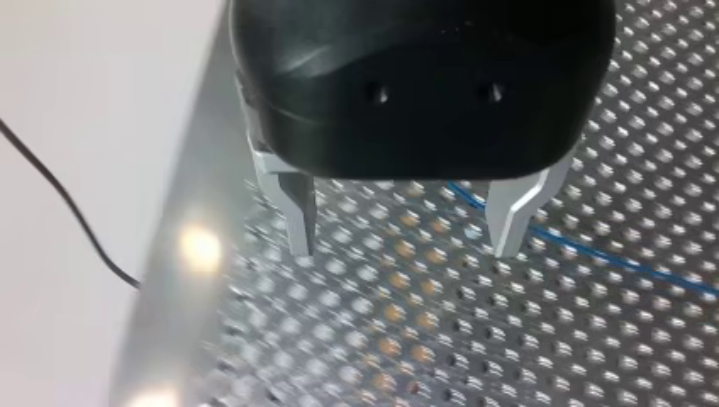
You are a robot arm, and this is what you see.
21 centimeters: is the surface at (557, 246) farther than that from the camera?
yes
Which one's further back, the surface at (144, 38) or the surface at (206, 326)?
the surface at (144, 38)
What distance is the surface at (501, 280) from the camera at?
~32.2 centimeters
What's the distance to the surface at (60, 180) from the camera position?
~32.5 centimeters
